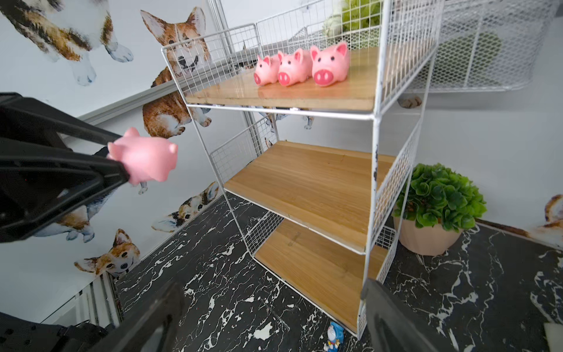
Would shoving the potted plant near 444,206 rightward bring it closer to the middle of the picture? no
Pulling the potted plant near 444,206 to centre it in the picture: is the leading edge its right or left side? left
